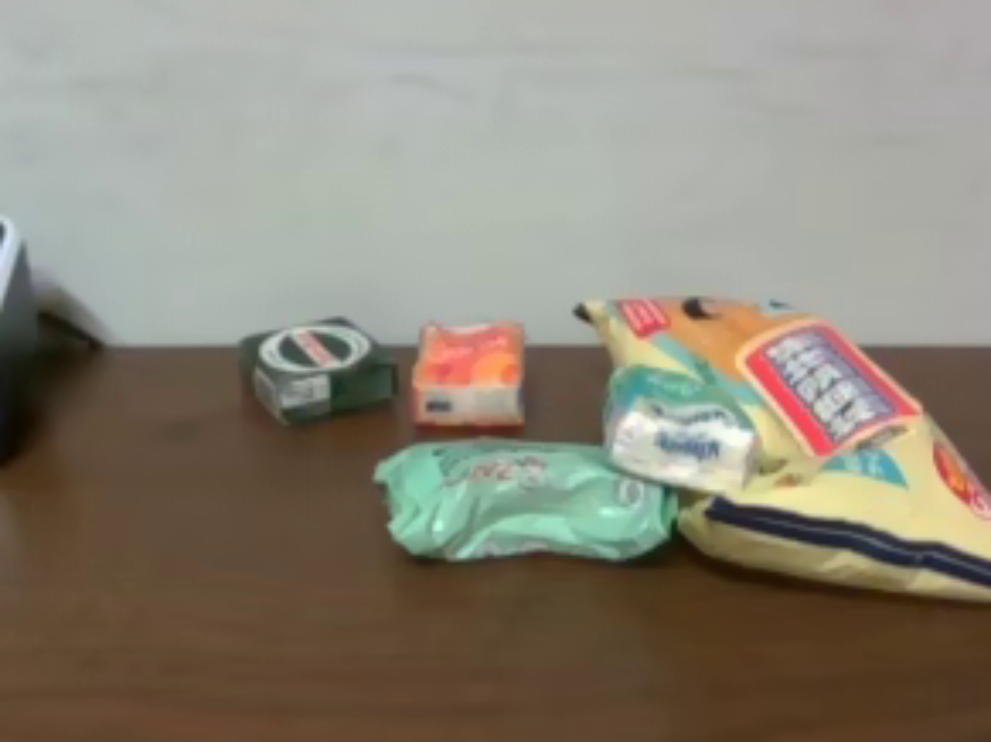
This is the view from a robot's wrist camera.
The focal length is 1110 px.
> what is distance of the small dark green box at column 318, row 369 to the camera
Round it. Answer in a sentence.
The small dark green box at column 318, row 369 is at a depth of 52 centimetres.
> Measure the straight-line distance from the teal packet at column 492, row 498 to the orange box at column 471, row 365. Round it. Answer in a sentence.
The distance separating the teal packet at column 492, row 498 and the orange box at column 471, row 365 is roughly 11 centimetres.
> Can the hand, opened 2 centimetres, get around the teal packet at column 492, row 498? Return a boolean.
False
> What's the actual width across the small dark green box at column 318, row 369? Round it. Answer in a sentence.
A grasp on the small dark green box at column 318, row 369 requires a jaw opening of about 6 centimetres.
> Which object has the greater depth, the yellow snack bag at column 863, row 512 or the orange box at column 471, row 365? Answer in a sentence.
Of the yellow snack bag at column 863, row 512 and the orange box at column 471, row 365, the more distant from the viewpoint is the orange box.
